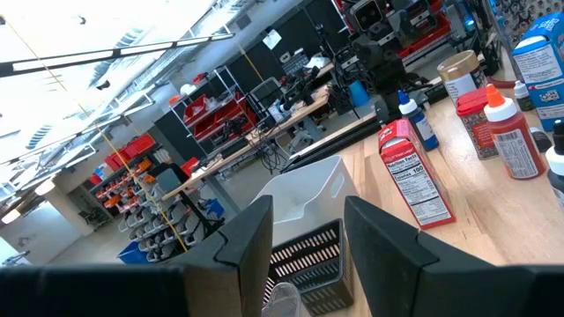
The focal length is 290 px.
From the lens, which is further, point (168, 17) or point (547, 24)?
point (168, 17)

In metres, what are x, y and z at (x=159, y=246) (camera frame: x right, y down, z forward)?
(-1.364, 0.933, 3.111)

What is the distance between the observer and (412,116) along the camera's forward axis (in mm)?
488

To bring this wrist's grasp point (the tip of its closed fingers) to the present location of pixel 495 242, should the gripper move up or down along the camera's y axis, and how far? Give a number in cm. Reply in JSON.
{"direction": "down", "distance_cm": 6.4}

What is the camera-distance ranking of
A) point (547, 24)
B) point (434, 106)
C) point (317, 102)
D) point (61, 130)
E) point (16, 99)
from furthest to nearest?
point (61, 130), point (16, 99), point (317, 102), point (434, 106), point (547, 24)

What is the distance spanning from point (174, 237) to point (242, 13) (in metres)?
3.48

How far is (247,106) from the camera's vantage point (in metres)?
4.67

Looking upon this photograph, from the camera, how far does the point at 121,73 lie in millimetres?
4552

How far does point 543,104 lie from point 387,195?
0.23 metres

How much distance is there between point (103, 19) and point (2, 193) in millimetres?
2978

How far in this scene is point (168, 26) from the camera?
430.6 centimetres

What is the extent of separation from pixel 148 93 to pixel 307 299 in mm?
5155

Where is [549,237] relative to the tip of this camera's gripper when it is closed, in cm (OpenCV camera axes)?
(23.4, 5.1, 15.0)

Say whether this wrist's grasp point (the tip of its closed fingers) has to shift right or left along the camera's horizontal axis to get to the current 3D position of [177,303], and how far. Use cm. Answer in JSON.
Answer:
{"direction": "left", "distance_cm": 2.3}

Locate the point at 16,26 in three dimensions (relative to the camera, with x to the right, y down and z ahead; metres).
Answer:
(-2.812, -1.409, 2.973)

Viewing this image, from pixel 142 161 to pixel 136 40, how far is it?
7.625 feet

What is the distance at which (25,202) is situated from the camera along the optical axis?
14.076ft

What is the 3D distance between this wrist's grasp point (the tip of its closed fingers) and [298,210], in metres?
0.52

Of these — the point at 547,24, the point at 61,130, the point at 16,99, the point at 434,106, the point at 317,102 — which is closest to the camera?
the point at 547,24

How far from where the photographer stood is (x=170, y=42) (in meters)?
4.38

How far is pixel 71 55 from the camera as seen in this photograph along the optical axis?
3.43 metres

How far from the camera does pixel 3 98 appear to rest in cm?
349.5

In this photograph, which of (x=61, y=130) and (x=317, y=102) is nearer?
(x=317, y=102)

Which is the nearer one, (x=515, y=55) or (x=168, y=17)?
(x=515, y=55)

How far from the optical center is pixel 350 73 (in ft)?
1.84

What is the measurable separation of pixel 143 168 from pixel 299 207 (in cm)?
256.4

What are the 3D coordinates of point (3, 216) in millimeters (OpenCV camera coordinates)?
(-4123, 811, 4158)
